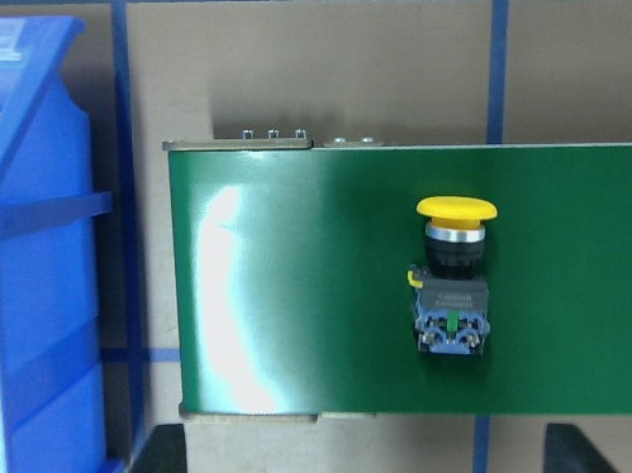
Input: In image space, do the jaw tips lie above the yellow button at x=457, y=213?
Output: No.
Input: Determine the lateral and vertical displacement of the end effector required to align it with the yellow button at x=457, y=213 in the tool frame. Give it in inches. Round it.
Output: Go 2 in right and 2 in up.
